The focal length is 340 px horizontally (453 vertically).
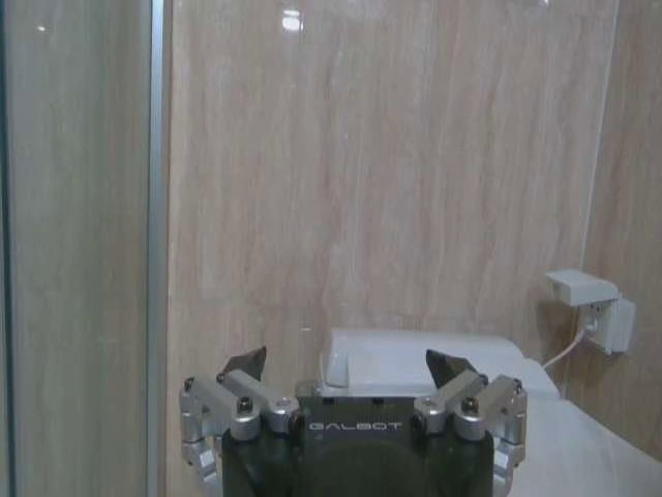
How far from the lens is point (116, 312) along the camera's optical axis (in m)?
0.68

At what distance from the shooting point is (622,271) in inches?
30.23

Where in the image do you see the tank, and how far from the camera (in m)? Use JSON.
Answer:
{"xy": [414, 360], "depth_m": 0.617}

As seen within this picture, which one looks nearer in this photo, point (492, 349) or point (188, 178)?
point (492, 349)

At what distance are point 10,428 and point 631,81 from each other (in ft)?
4.79

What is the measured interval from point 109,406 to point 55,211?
0.32 metres

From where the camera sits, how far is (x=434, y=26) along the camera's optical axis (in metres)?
0.79

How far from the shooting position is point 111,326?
2.216ft

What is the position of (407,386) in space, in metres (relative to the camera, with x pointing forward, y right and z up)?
(0.556, 0.121, -0.164)

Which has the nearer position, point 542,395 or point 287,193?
point 542,395

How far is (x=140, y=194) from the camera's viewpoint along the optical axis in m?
0.69

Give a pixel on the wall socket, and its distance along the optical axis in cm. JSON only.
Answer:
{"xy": [595, 308], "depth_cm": 76.0}

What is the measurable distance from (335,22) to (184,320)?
62.6cm

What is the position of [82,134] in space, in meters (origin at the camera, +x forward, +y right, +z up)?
(0.667, -0.510, 0.185)

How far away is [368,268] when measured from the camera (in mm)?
802

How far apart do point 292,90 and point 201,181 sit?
0.853 ft

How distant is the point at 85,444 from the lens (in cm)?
68.9

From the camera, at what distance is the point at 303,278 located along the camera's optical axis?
0.79 meters

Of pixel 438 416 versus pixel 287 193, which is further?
pixel 287 193
